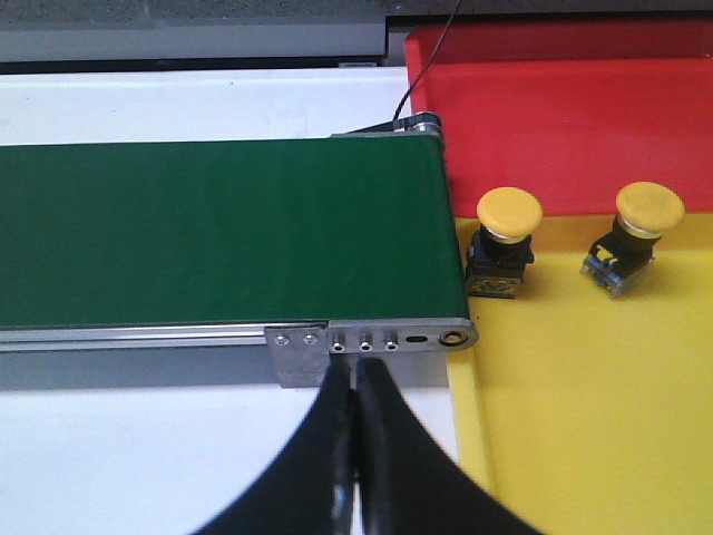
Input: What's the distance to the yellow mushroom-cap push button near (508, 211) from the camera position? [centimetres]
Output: 32.6 cm
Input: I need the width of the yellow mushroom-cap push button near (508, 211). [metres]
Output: 0.037 m
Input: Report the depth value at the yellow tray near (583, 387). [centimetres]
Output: 33.6 cm
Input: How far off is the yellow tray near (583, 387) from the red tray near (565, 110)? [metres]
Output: 0.278 m
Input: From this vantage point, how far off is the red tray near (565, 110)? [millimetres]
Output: 506 mm
